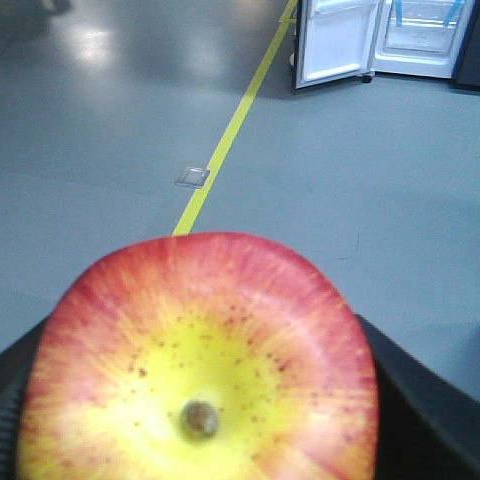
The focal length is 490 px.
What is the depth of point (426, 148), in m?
2.00
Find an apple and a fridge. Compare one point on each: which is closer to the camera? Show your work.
Apple: at (202, 355), depth ≈ 9.0 cm
Fridge: at (360, 39), depth ≈ 221.9 cm
Comparison: 9.0 < 221.9
Closer: apple
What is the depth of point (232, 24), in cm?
294.6
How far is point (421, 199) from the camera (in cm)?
179.3
